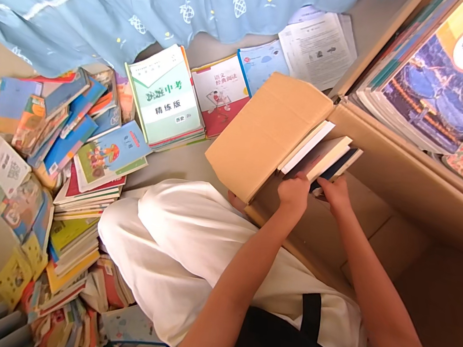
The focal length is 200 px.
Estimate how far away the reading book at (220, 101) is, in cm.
75.1
